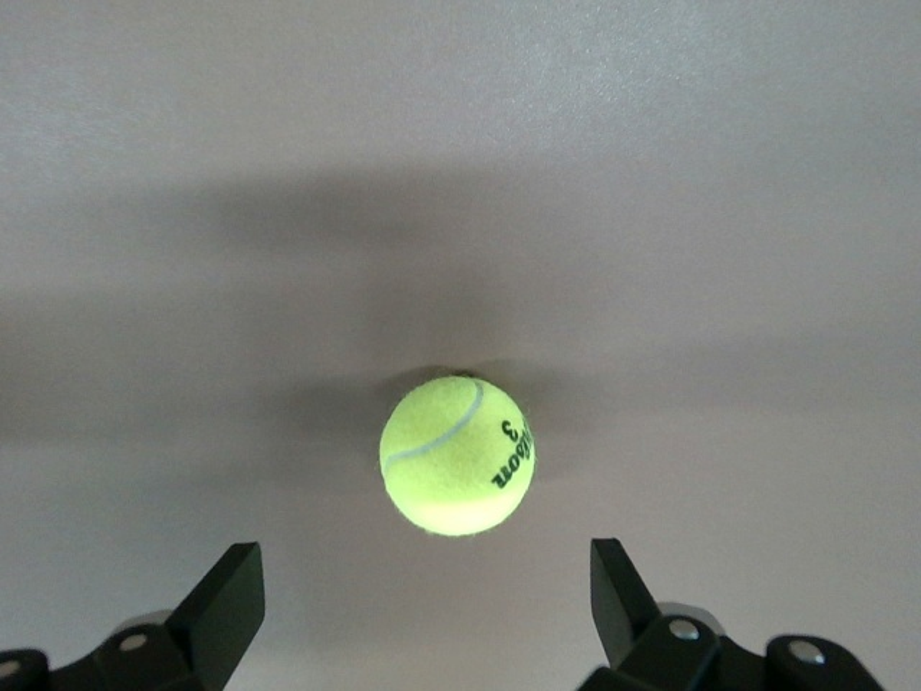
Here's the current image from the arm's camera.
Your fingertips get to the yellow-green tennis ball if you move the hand 0.9 cm right, 1.0 cm up and 5.9 cm forward.
